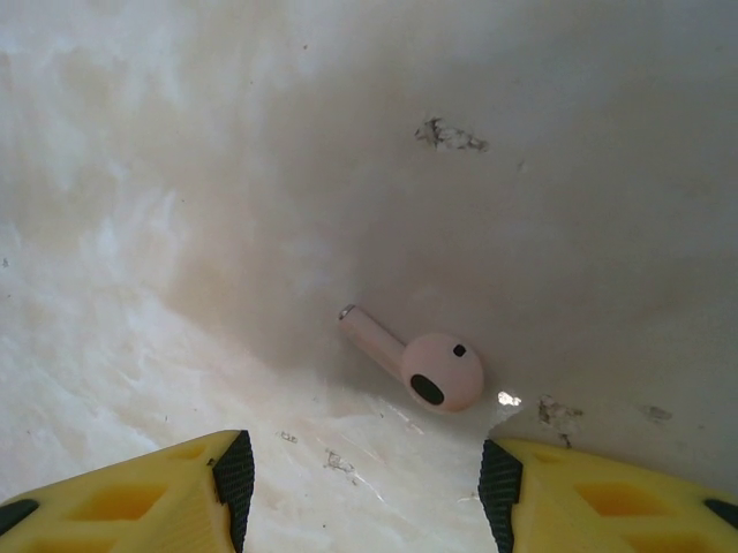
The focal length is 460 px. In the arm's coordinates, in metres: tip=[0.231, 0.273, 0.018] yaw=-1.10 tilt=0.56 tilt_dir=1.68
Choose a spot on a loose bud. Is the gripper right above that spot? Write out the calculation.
Loose bud: at (436, 371)
Spot straight below the gripper: (393, 429)
Offset right in the picture: about 0.010 m
Offset up in the picture: about 0.018 m
Picture right, in the arm's axes = (cos(yaw), sin(yaw)) = (cos(-1.10), sin(-1.10)) = (0.454, -0.891)
Picture up, in the arm's axes = (-sin(yaw), cos(yaw)) = (0.891, 0.454)
Move = offset right * picture right + offset up * picture up = 0.010 * (0.454, -0.891) + 0.018 * (0.891, 0.454) = (0.021, -0.001) m
Goal = tip + move = (0.231, 0.273) + (0.021, -0.001) = (0.252, 0.272) m
Distance to move = sqrt(0.021^2 + (-0.001)^2) = 0.021 m
Lined up (within 0.02 m)? 0.021 >= 0.02, so no
